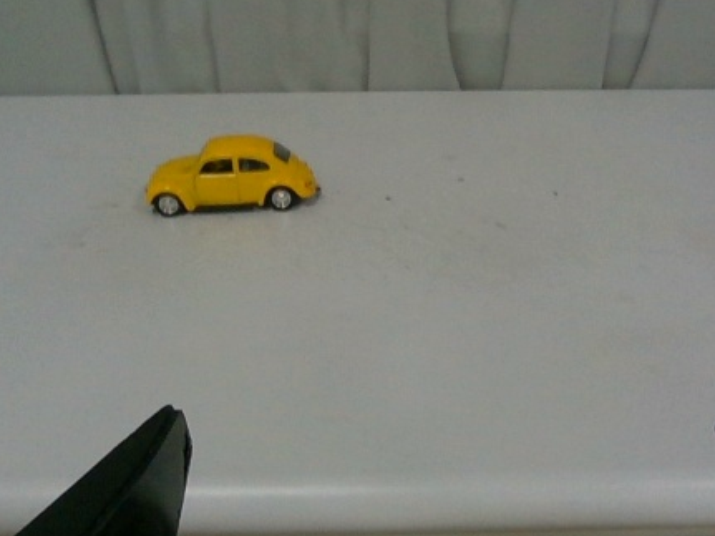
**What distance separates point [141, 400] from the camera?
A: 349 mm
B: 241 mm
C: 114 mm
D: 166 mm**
A

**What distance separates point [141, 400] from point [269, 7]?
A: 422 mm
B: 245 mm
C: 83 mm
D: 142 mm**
A

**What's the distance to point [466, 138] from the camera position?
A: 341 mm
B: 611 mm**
B

